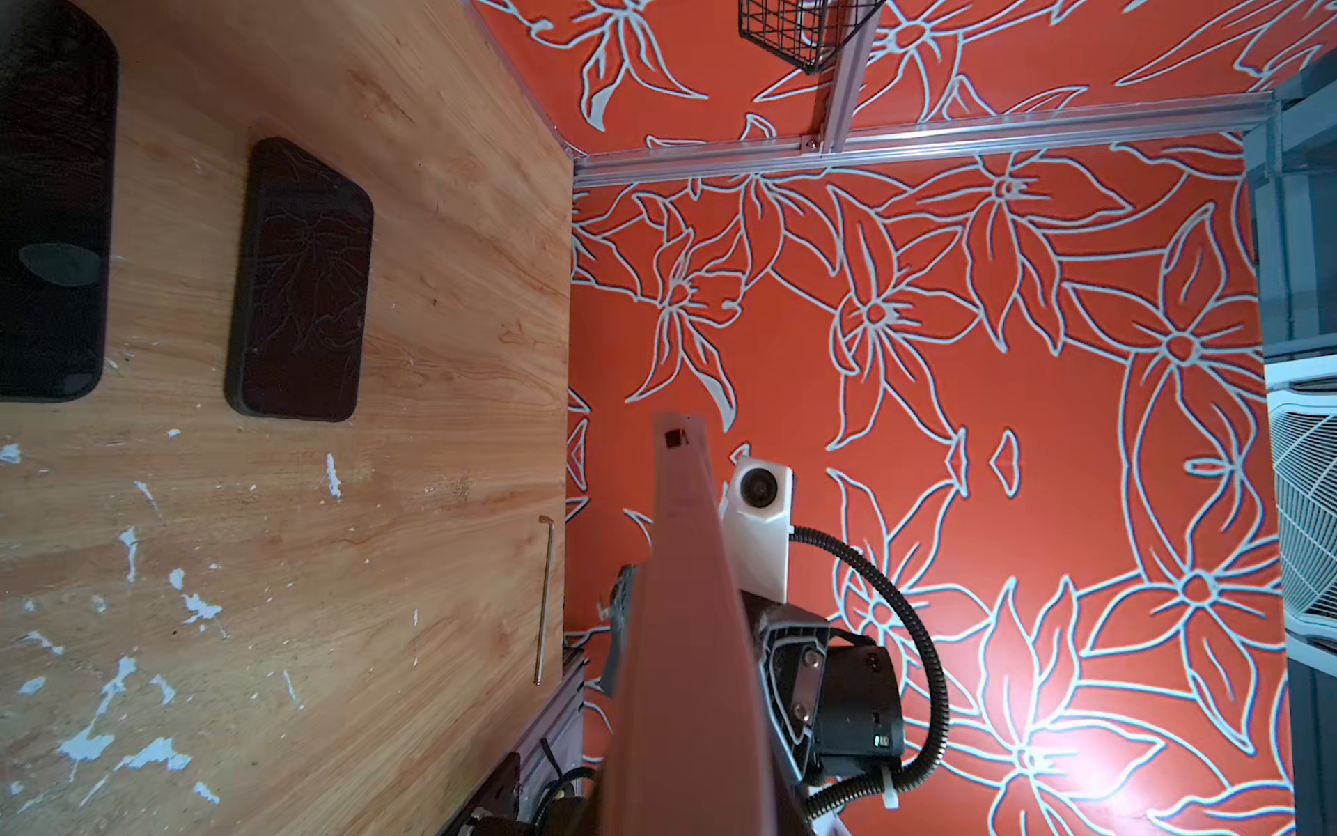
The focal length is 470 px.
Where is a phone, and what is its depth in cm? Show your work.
Pixel: (303, 271)
Edge pixels: (287, 417), (317, 159)
Span in pixels = √((317 − 287)² + (417 − 159)²) = 260 px
Real span ≈ 14.9 cm
Depth = focal length × real span ÷ span in pixels = 470 × 14.9 ÷ 260 = 26.9 cm
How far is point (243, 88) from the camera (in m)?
0.257
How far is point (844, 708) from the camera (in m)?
0.269
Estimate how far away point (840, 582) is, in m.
0.685
